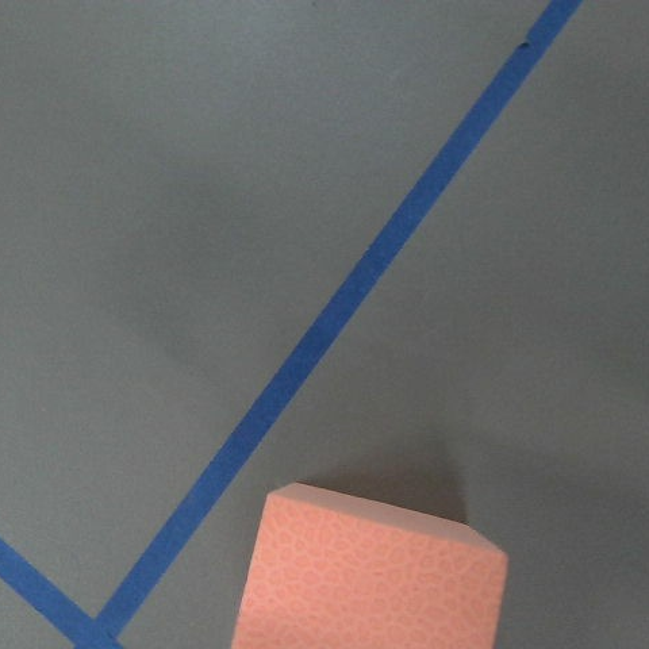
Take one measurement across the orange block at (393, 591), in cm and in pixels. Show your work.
Actual size ≈ 6.2 cm
Endpoints: (251, 563), (498, 612)
Size in the image = √((498 - 251)² + (612 - 563)²) = 252 px
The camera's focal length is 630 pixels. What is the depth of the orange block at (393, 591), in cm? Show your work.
Distance = focal length × actual size / size in the image = 630 × 6.2 / 252 = 15.5 cm
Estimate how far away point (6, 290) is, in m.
0.242
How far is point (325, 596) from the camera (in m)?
0.156
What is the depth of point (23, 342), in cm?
23.8
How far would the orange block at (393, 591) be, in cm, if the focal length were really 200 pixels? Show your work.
Distance = focal length × actual size / size in the image = 200 × 6.2 / 252 = 4.9 cm
